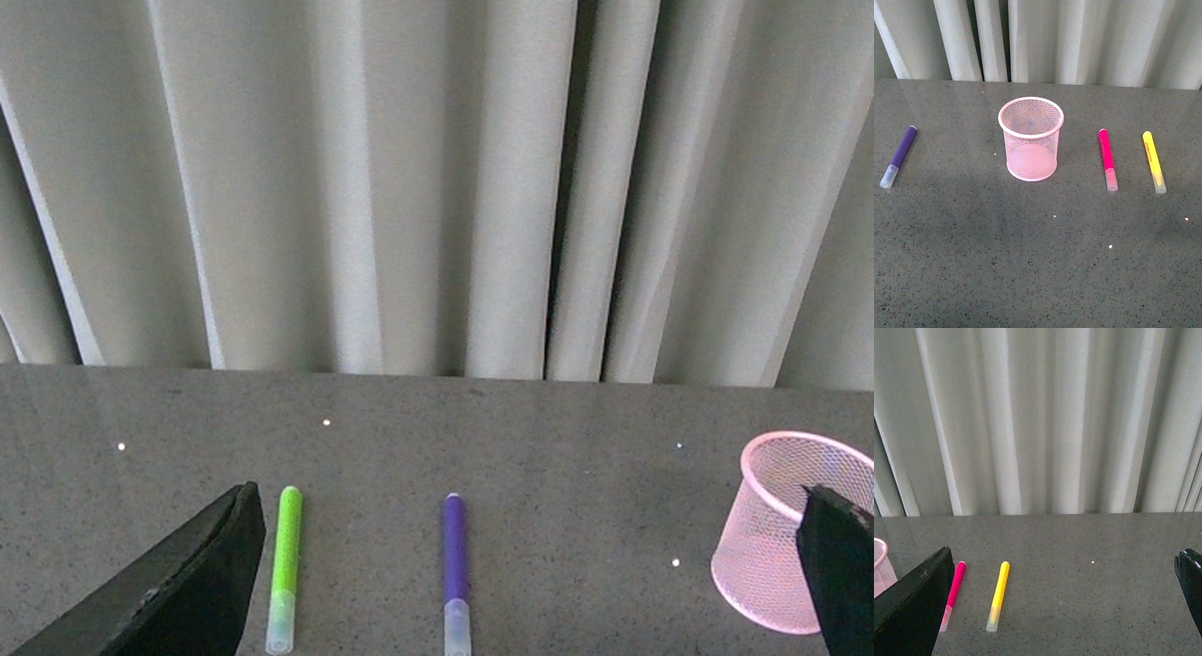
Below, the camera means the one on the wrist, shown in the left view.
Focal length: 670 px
I need the approach-axis distance from the fingertips to the purple pen at (454,573). Use a full sentence.
Answer: To be level with the purple pen at (454,573), the gripper must still advance 23.8 centimetres.
How much do I need to move up or down, in my own frame, to center the gripper on the purple pen at (454,573)? Use a full sentence.
Answer: On the wrist cam picture, the purple pen at (454,573) is away from where the fingers aim, vertically, by 26.7 centimetres down.
I need to center on the purple pen at (454,573). Shift left or right? Use a full sentence.
Answer: Horizontally, the purple pen at (454,573) is offset from the gripper to the left.
